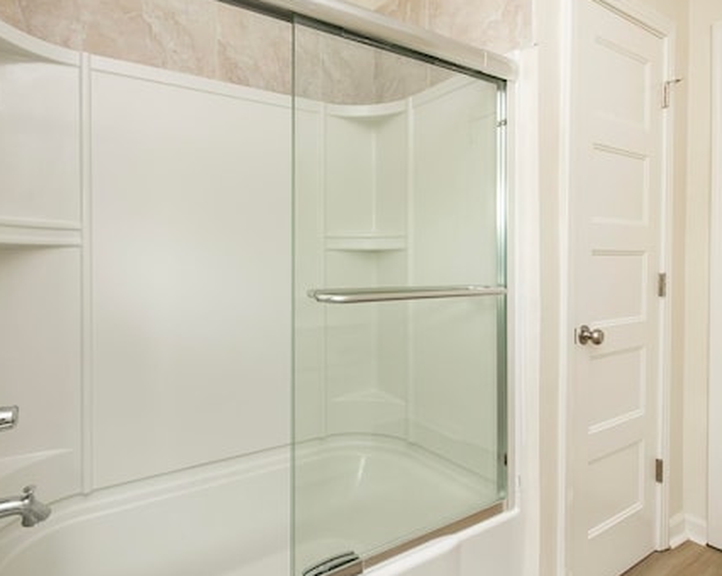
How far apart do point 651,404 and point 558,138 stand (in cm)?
110

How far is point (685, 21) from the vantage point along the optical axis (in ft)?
5.97

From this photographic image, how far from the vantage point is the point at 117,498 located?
4.15 ft

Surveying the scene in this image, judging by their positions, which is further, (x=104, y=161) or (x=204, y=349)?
(x=204, y=349)

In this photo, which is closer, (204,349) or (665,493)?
(204,349)

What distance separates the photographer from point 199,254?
1449mm

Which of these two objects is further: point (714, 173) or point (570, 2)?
point (714, 173)

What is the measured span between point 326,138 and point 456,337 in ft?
2.54

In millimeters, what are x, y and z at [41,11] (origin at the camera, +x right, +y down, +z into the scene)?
(-950, -821, 1139)

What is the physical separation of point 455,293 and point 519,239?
29cm

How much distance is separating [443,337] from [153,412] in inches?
39.7

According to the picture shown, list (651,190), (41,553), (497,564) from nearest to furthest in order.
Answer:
1. (41,553)
2. (497,564)
3. (651,190)

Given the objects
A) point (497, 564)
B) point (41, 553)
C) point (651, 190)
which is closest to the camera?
point (41, 553)

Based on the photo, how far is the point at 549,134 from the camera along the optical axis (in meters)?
1.37

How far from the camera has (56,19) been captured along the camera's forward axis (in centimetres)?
117

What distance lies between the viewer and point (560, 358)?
141cm

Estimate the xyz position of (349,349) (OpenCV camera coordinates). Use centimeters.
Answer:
(-4, 17, 116)

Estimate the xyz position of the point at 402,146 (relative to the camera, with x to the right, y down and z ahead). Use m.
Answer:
(0.11, -0.42, 1.25)

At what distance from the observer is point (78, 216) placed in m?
1.20

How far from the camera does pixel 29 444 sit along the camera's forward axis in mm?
1140

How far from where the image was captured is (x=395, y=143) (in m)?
1.24

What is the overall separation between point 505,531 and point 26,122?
1861mm

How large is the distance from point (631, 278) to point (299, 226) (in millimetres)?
1308
